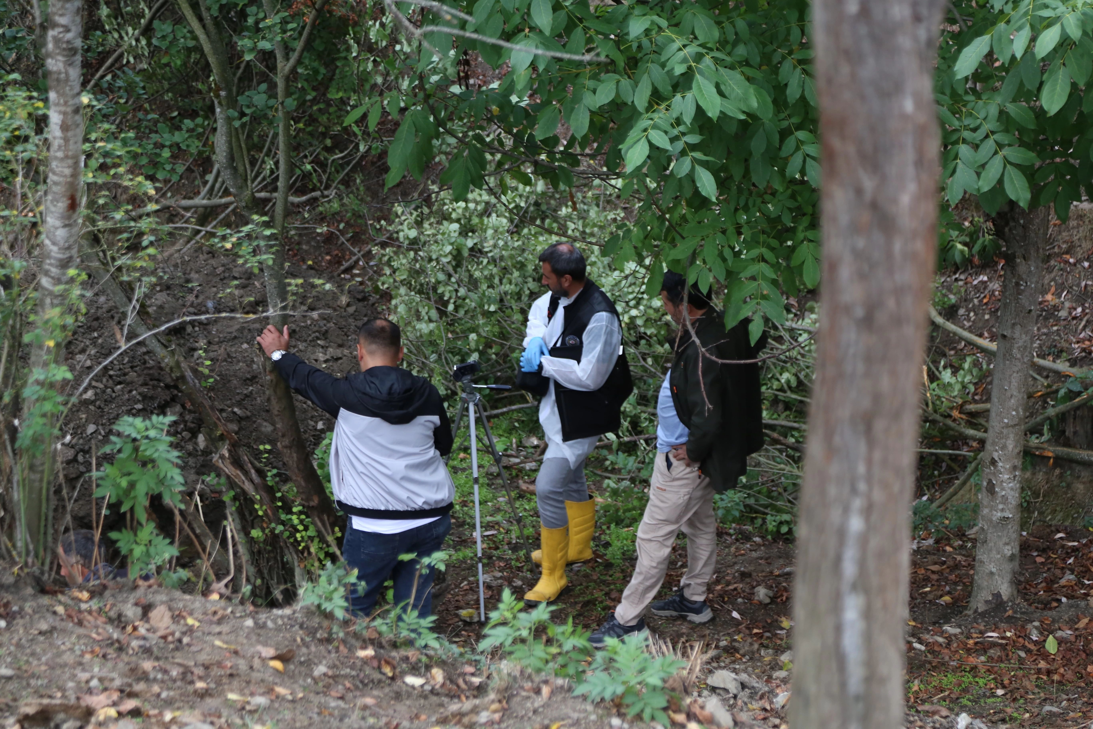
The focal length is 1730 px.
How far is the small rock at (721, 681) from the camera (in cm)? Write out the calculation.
Endpoints: (707, 677), (741, 690)
Actual span ≈ 16.5 cm
Span in the image = √((741 - 707)² + (690 - 677)²) = 36 px
Depth = focal length × actual span / span in the image = 1730 × 16.5 / 36 = 792.9 cm
